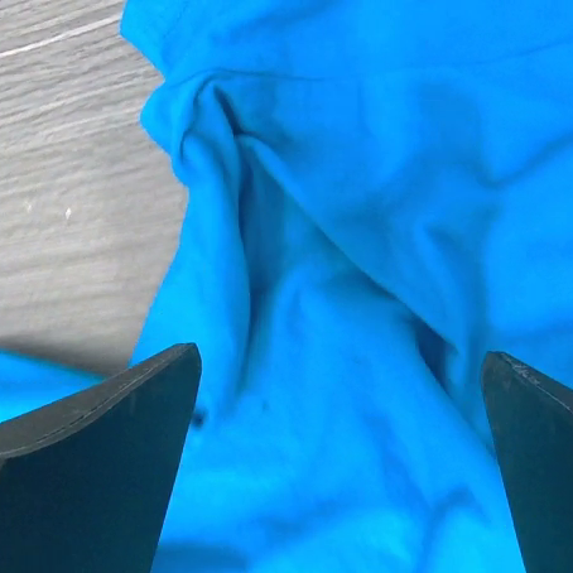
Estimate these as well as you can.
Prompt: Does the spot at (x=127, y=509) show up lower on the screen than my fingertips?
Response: yes

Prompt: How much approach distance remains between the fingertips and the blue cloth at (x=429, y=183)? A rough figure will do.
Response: about 0.07 meters

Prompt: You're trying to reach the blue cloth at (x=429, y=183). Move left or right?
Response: right

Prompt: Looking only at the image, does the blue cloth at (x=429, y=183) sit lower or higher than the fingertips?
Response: higher

